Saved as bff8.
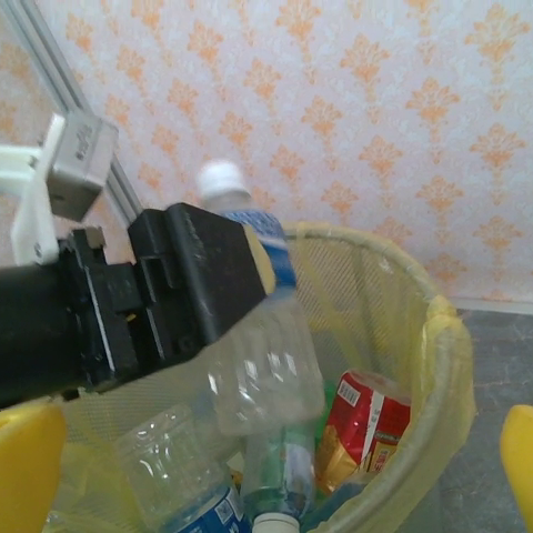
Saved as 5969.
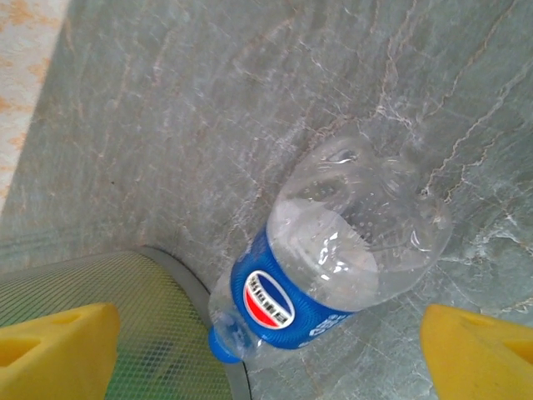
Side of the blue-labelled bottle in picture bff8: left.
